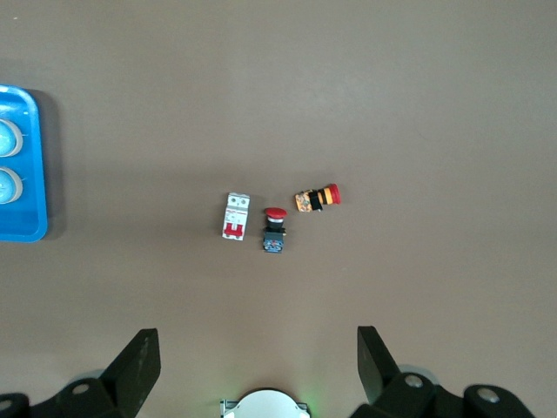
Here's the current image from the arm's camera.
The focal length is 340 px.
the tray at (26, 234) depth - 59.0 cm
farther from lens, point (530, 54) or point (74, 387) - point (530, 54)
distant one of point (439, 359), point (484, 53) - point (439, 359)
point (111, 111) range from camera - 57.0 cm
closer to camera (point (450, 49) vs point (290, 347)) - point (450, 49)
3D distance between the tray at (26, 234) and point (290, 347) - 53.8 cm
